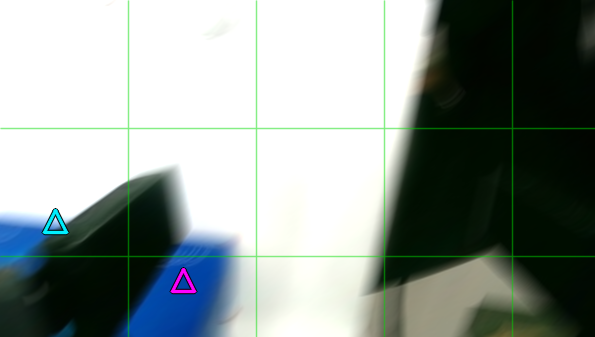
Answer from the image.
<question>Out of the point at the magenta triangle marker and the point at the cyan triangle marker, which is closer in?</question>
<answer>the point at the magenta triangle marker</answer>
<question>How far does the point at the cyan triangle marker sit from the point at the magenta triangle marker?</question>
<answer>approx. 0.156 m</answer>
